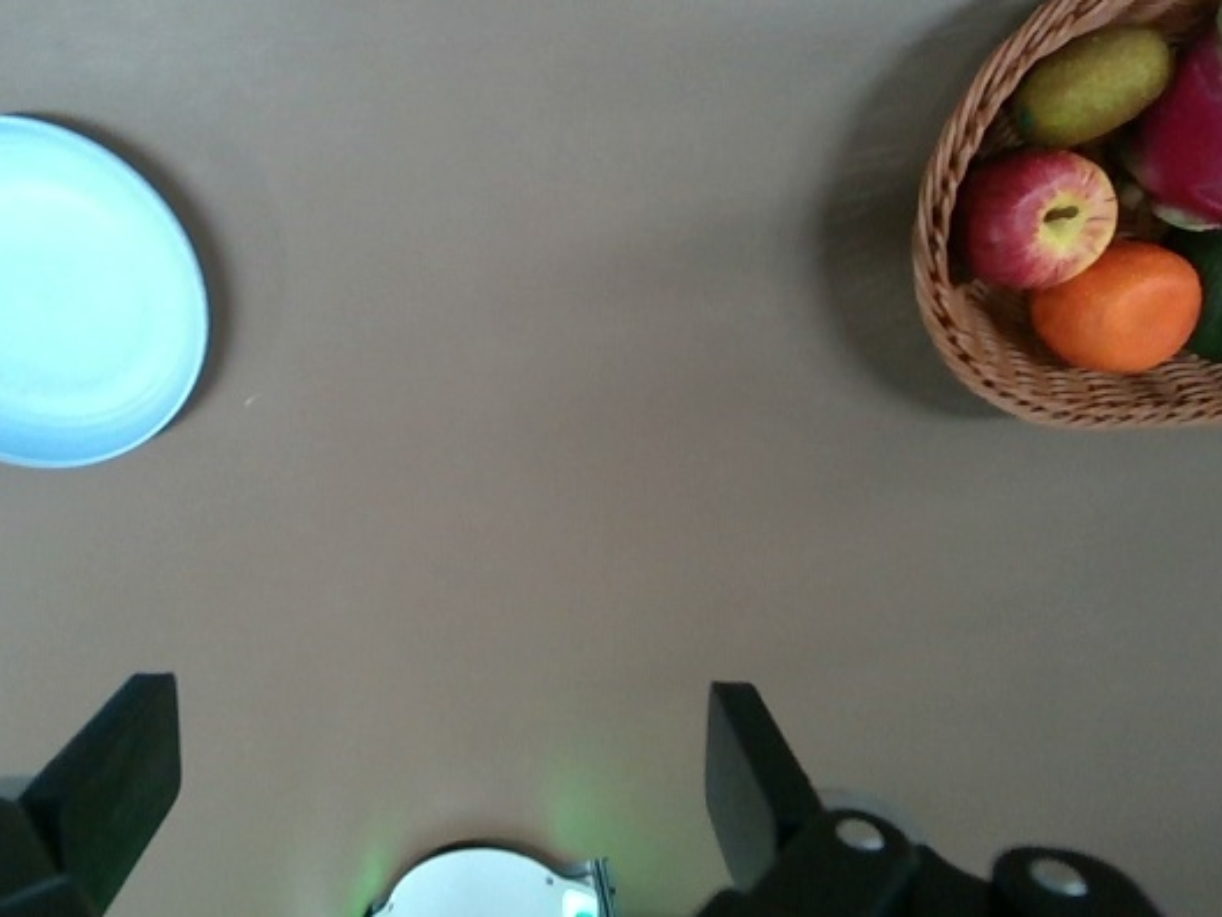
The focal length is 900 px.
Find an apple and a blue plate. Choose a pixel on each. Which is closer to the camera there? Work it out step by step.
Apple: at (1038, 218), depth ≈ 43.6 cm
Blue plate: at (17, 290), depth ≈ 50.5 cm
Depths: 43.6 < 50.5
Answer: apple
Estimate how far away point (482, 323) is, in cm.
52.4
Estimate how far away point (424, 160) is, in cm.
48.9
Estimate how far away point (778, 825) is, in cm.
11.4
